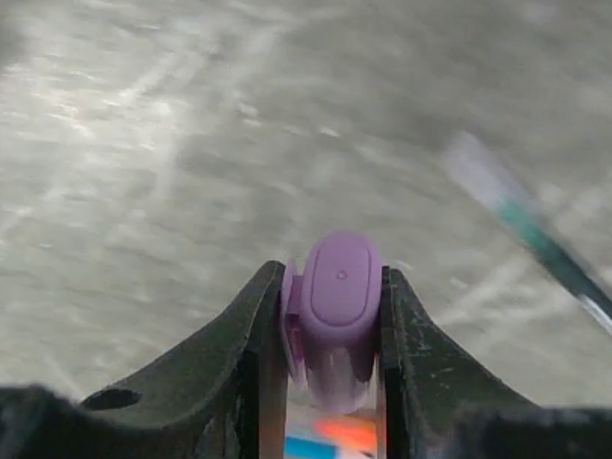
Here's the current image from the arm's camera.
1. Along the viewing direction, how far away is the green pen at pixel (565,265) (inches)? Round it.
9 inches.
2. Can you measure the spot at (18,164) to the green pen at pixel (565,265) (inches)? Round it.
8 inches.
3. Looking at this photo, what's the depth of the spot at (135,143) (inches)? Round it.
8 inches.
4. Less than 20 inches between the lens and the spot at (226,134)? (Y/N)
Y.
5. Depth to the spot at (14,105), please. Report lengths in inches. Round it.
8 inches.
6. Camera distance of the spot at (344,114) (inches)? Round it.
8 inches.
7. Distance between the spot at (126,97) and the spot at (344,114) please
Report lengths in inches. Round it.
3 inches.
